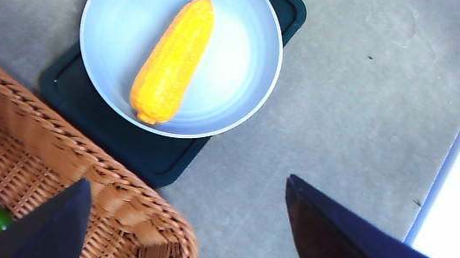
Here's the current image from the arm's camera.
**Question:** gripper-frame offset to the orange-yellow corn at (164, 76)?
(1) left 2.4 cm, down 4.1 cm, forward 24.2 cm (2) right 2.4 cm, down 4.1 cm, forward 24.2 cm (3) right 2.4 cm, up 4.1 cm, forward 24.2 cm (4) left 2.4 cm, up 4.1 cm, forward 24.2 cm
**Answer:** 1

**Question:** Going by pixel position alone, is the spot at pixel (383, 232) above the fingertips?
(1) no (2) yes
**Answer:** 1

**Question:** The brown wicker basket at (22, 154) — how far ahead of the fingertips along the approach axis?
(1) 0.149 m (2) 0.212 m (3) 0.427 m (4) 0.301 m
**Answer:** 2

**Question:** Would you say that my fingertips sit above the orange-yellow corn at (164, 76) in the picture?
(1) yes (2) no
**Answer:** 2

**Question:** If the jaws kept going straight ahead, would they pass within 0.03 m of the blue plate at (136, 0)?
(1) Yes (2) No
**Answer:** 2

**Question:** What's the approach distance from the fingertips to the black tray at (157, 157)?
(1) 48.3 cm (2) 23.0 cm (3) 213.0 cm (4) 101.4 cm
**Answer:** 2

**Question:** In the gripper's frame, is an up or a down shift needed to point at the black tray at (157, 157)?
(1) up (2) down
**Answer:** 2

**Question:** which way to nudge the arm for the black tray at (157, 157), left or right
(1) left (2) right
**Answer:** 1

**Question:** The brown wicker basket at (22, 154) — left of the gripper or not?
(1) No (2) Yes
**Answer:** 2

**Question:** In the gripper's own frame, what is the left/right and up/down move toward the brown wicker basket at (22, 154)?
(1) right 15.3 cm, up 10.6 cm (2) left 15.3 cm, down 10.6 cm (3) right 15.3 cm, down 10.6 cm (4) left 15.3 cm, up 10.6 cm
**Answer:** 2

